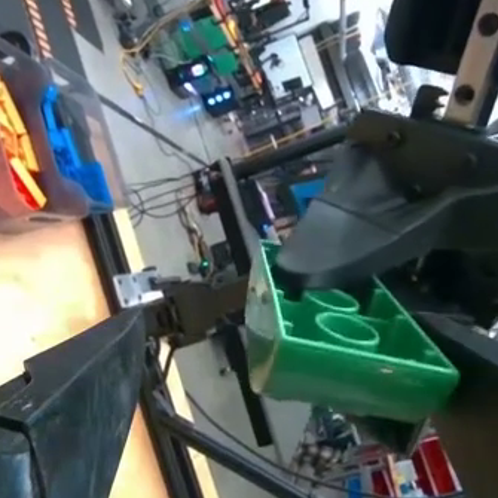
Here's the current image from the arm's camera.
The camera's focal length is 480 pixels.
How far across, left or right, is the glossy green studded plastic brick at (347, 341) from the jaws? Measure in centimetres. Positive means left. -1.2
